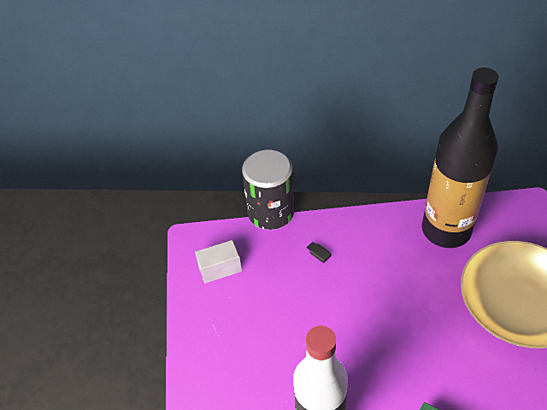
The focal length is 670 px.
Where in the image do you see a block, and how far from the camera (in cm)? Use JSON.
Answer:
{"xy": [218, 261], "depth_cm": 96.2}

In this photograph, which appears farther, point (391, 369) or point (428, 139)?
point (428, 139)

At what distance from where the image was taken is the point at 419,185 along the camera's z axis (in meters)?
1.53

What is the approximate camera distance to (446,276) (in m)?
0.97

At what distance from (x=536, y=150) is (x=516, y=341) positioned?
0.65m

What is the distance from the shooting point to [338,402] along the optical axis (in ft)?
2.40

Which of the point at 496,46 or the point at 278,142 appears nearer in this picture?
the point at 496,46

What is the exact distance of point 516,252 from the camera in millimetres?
967

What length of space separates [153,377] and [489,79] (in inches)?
22.59

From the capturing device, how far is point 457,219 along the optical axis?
95.1 cm

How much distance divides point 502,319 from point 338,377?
12.69 inches

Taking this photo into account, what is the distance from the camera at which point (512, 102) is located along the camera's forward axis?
1319mm

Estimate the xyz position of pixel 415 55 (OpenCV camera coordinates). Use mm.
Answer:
(264, -278, 1242)

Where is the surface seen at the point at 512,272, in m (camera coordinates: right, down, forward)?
(0.344, 0.098, 0.966)

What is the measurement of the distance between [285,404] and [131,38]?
0.74 meters

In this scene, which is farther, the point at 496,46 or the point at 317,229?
the point at 496,46

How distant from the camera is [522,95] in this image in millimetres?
1303

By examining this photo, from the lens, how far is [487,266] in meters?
0.96
